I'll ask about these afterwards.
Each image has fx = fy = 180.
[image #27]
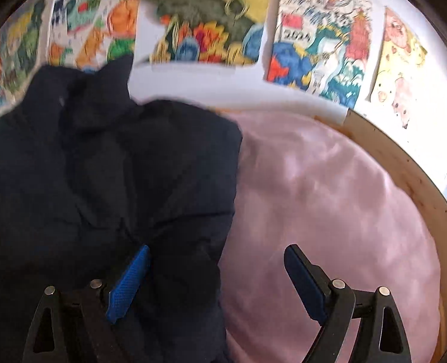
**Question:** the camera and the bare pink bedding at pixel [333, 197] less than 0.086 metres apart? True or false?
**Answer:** false

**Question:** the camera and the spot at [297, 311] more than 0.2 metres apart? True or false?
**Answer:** false

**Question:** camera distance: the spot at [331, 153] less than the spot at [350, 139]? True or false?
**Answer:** true

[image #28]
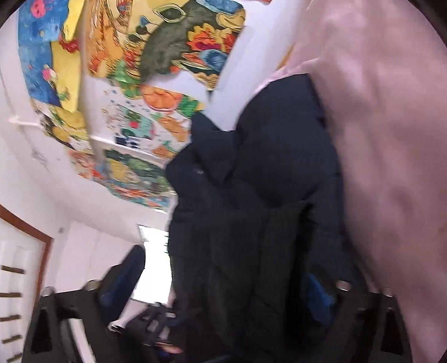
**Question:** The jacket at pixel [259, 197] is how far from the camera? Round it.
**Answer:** 0.20 metres

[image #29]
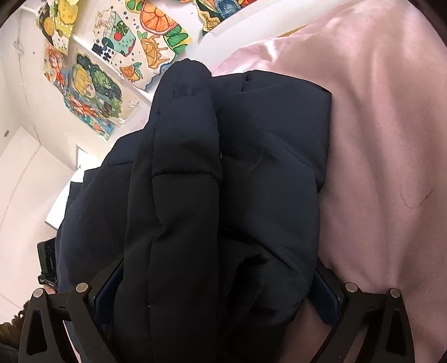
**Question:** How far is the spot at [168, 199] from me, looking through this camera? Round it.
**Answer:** 0.07 metres

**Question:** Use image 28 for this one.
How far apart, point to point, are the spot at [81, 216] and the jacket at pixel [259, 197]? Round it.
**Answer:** 2.03 metres

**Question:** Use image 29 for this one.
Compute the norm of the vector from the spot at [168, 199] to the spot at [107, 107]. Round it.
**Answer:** 0.77 metres

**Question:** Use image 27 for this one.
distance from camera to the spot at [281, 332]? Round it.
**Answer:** 0.09 metres

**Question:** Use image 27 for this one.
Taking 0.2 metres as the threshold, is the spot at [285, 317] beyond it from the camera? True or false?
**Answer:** false

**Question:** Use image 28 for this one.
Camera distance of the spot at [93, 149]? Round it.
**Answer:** 0.59 metres

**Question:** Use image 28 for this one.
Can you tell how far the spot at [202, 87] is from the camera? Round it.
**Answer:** 0.38 metres

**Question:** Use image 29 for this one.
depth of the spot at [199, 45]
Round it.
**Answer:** 0.34 metres

